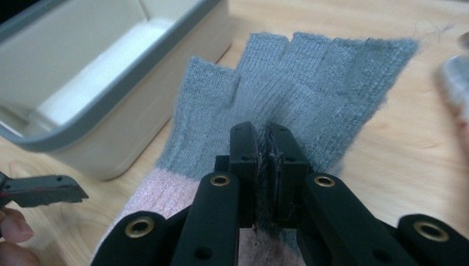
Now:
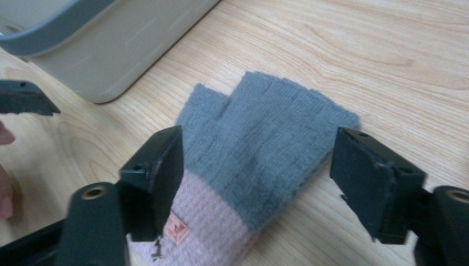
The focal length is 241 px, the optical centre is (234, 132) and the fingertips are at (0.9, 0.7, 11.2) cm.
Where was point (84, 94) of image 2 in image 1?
[93, 175]
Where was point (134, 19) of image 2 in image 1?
[144, 100]
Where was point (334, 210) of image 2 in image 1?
out of view
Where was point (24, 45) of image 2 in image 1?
[50, 144]
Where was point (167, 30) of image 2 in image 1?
[168, 102]
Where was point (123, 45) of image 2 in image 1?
[133, 125]
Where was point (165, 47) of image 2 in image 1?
[167, 117]
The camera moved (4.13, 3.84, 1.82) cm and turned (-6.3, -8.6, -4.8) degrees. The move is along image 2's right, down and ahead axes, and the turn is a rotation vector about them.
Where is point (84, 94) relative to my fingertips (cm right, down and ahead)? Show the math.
In image 1: (93, 175)
Lens distortion: small
Without the rotation = (93, 175) rotated by (6.3, 8.6, 4.8) degrees = (137, 136)
Disparity in x = 137 - 84 = 53 px
Pixels from centre = 137 - 234 = -97 px
Depth = (focal length * move right - pixels from centre * move ahead) / disparity = (241 * 4.13 - (-97) * 1.82) / 53 = (995.33 - (-176.54)) / 53 = 1171.87 / 53 = 22.1 cm
Right of the camera = (x - centre x) * depth / focal length = (84 - 234) * 22.1 / 241 = -13.8 cm
Down from the camera = (y - centre y) * depth / focal length = (94 - 132) * 22.1 / 241 = -3.5 cm
From the fingertips = (right, down, depth) - fingertips = (-13.8, -3.5, 22.1) - (0.9, 0.7, 11.2) = (-14.7, -4.2, 10.9) cm
Would the fingertips close on that exact spot? no
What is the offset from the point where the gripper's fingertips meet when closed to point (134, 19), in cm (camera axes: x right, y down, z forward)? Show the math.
In image 1: (144, 100)
Lens distortion: small
Without the rotation = (144, 100) rotated by (6.3, 8.6, 4.8) degrees = (186, 69)
Disparity in x = 186 - 134 = 52 px
Pixels from centre = 186 - 234 = -48 px
Depth = (focal length * move right - pixels from centre * move ahead) / disparity = (241 * 4.13 - (-48) * 1.82) / 52 = (995.33 - (-87.36)) / 52 = 1082.69 / 52 = 20.8 cm
Right of the camera = (x - centre x) * depth / focal length = (134 - 234) * 20.8 / 241 = -8.6 cm
Down from the camera = (y - centre y) * depth / focal length = (19 - 132) * 20.8 / 241 = -9.8 cm
From the fingertips = (right, down, depth) - fingertips = (-8.6, -9.8, 20.8) - (0.9, 0.7, 11.2) = (-9.5, -10.5, 9.6) cm
Would the fingertips close on that exact spot? no
